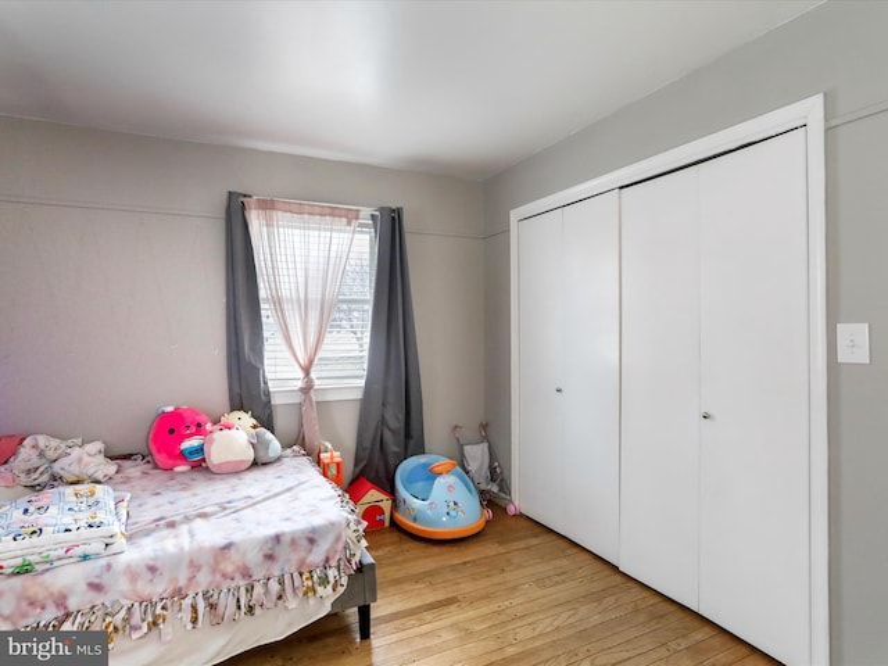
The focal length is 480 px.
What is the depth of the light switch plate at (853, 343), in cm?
170.9
